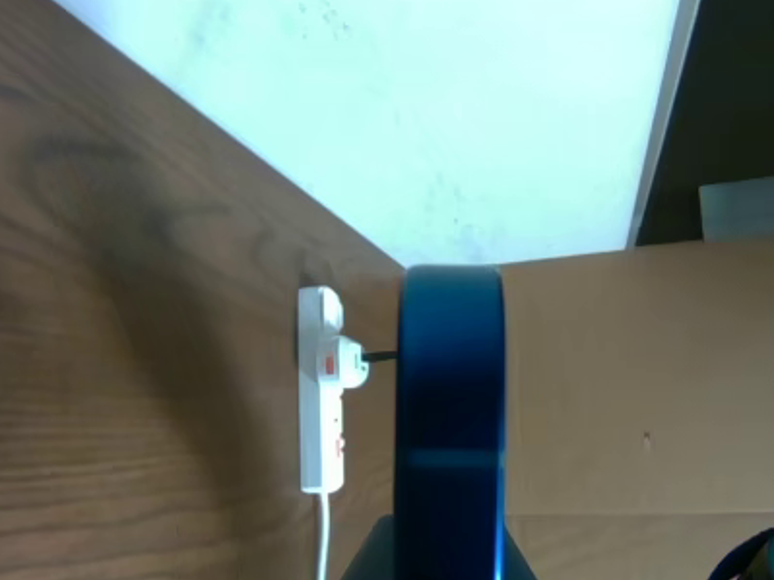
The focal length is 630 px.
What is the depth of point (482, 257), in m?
1.011
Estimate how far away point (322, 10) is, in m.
0.385
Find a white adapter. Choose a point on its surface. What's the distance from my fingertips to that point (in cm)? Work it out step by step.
Where the fingertips would meet: pixel (421, 551), depth ≈ 9.5 cm
White adapter: pixel (330, 354), depth ≈ 61.4 cm
Ahead = object depth - fingertip depth = 61.4 - 9.5 = 51.9 cm
Right of the fingertips ≈ -9.3 cm
Down from the fingertips ≈ -0.9 cm
Distance = √(ahead² + right² + down²) = √(51.9² + (-9.3)² + (-0.9)²) = 52.7 cm
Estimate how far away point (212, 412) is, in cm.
47.9
